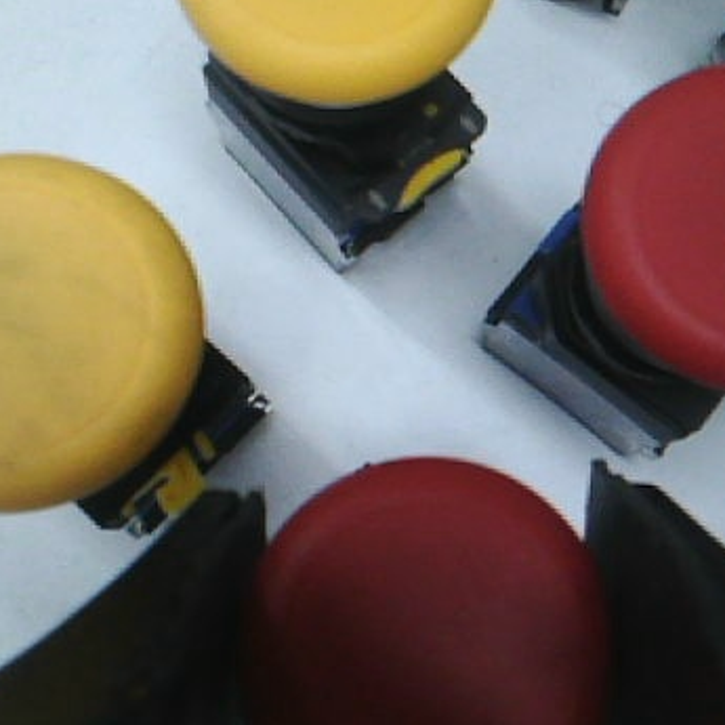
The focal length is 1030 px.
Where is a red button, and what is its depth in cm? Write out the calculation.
Location: (427, 631)
Edge pixels: (244, 655), (608, 655)
Apparent size = 608 - 244 = 364 px
Physical size ~ 3.6 cm
Distance from the camera = focal length * physical size / apparent size = 1030 * 3.6 / 364 = 10.2 cm
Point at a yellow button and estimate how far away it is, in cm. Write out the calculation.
Location: (15, 322)
Edge pixels: (14, 156), (14, 509)
Apparent size = 509 - 156 = 353 px
Physical size ~ 3.7 cm
Distance from the camera = focal length * physical size / apparent size = 1030 * 3.7 / 353 = 10.8 cm
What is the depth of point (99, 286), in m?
0.11
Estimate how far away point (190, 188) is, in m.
0.19
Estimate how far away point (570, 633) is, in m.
0.10
